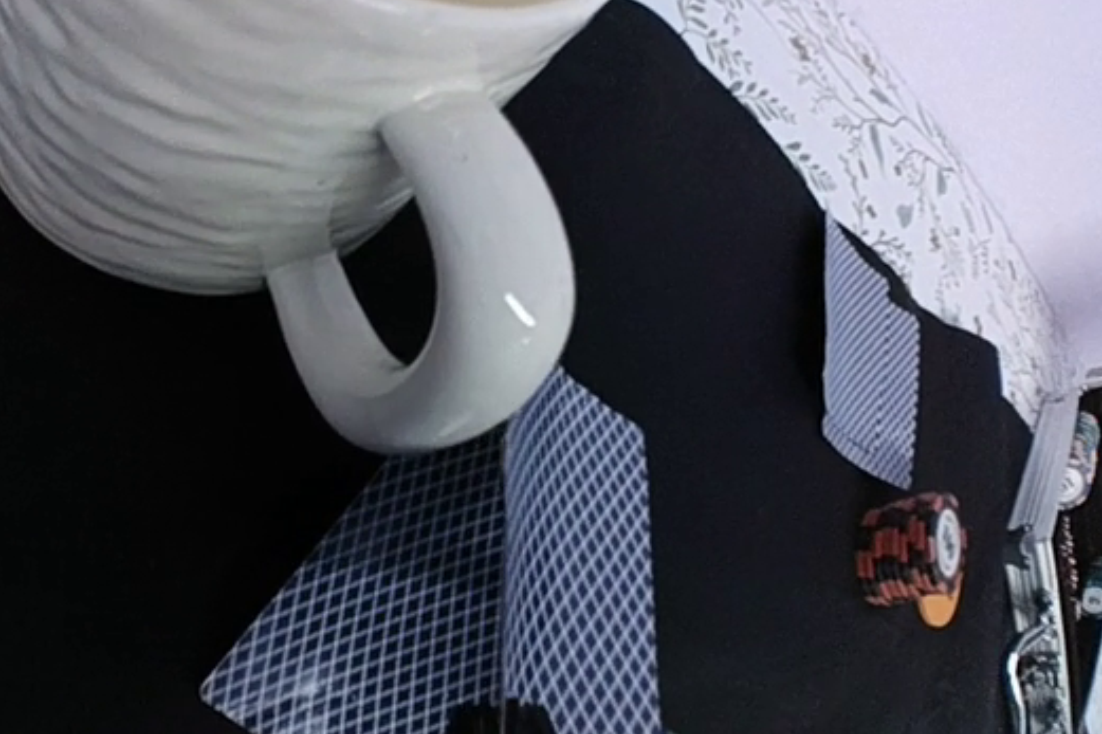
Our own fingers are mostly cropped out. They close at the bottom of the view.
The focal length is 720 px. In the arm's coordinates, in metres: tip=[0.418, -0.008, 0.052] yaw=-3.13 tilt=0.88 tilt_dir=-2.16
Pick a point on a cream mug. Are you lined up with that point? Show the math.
Cream mug: at (229, 64)
Going straight down, the gripper lands at: (375, 684)
Offset right in the image ≈ -0.049 m
Offset up in the image ≈ 0.076 m
Image right, in the arm's axes = (cos(yaw), sin(yaw)) = (cos(-3.13), sin(-3.13)) = (-1.000, -0.012)
Image up, in the arm's axes = (-sin(yaw), cos(yaw)) = (0.012, -1.000)
Move = offset right × image right + offset up × image up = -0.049 × (-1.000, -0.012) + 0.076 × (0.012, -1.000) = (0.050, -0.075) m
New position = tip + move = (0.418, -0.008) + (0.050, -0.075) = (0.468, -0.083) m
Length of the move = √(0.050² + (-0.075)²) = 0.090 m
Lined up (within 0.02 m)? 0.090 ≥ 0.02, so no
